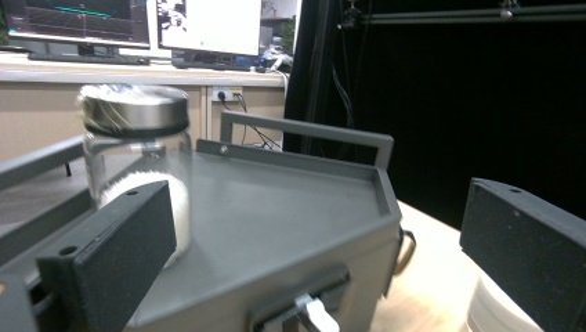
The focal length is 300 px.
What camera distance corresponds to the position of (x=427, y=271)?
39.2cm

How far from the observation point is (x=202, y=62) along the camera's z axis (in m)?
1.96

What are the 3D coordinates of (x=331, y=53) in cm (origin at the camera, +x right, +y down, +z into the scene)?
(17.1, -50.1, 132.6)

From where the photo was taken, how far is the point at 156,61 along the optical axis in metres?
1.87

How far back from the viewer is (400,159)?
118.8 centimetres

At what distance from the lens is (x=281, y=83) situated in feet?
6.32

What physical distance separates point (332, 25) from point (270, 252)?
1.28 metres

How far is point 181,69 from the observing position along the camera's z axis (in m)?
1.64

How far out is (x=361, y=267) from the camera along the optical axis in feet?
0.72

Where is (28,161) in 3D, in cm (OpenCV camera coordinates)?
(-24.3, -0.5, 27.4)

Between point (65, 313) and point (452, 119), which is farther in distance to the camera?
point (452, 119)

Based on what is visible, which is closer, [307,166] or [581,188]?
[307,166]

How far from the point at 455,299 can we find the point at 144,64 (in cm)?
181.6

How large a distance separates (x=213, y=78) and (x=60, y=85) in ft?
2.31

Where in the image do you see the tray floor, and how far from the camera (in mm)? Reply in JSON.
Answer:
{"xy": [290, 208], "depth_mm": 266}

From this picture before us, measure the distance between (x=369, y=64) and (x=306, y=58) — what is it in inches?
12.15

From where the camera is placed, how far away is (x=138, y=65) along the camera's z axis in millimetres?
1624

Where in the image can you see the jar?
[134, 151]

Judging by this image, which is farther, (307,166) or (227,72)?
(227,72)
